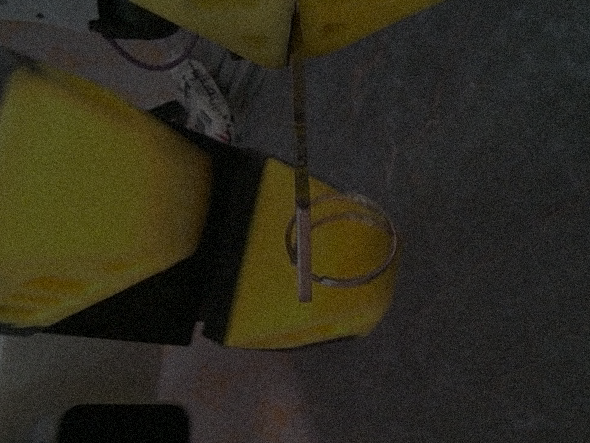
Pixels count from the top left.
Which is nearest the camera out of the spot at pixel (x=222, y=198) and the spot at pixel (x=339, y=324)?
The spot at pixel (x=339, y=324) is closest.

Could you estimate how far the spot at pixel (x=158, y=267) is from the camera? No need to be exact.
Estimated at 78 mm.

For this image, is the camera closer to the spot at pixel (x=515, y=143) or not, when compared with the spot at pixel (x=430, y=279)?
Yes.

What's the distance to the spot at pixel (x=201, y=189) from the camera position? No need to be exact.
Approximately 81 mm.

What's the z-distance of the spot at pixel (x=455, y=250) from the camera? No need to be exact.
That's 307 mm.

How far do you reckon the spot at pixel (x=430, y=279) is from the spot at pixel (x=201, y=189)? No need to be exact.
Around 281 mm, point to point.

